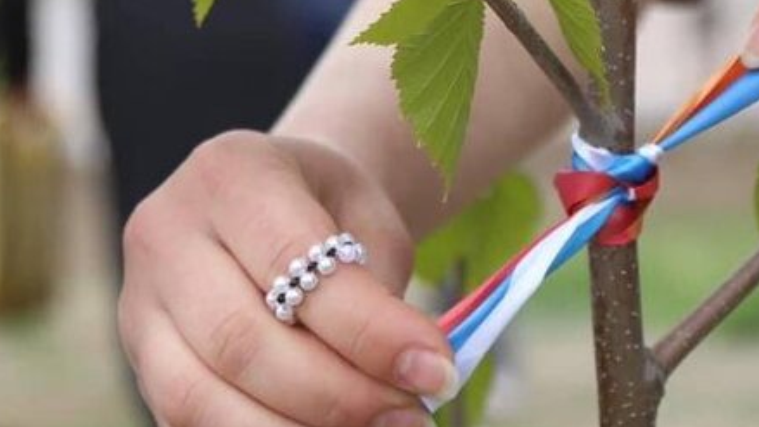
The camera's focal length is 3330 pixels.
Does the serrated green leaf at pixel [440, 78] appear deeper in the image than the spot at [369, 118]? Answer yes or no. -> no
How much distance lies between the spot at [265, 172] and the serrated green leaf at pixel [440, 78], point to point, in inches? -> 3.6 inches
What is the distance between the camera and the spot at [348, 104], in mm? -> 1081 millimeters
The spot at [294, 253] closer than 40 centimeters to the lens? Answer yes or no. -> no
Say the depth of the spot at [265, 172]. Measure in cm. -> 96.9 centimeters
